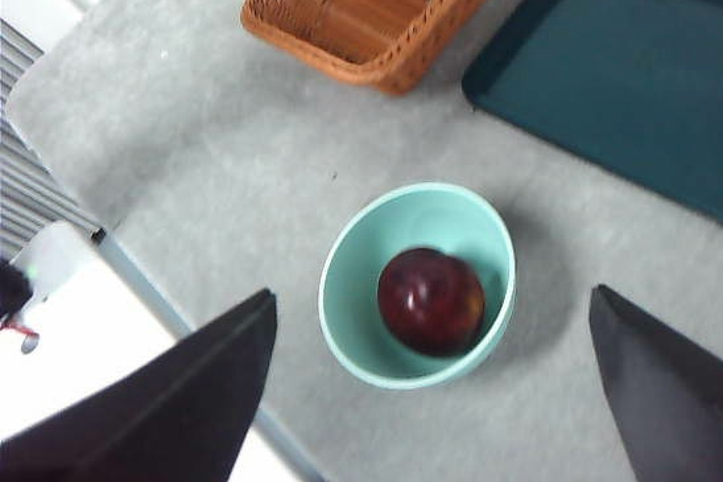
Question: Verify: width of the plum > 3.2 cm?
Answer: Yes.

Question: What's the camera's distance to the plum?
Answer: 31.9 cm.

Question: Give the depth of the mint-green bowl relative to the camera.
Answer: 36.2 cm.

